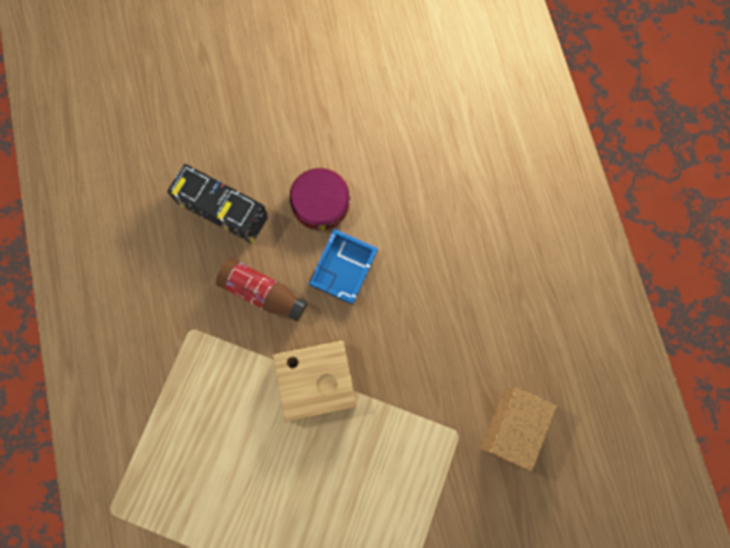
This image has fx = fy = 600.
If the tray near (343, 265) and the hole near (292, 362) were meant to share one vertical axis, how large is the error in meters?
0.15

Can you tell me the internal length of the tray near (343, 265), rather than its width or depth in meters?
0.07

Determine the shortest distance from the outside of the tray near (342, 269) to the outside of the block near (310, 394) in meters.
0.05

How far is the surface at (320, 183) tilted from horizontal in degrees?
0

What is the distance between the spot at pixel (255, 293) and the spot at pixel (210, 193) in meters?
0.15

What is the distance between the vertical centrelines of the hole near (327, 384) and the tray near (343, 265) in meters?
0.17

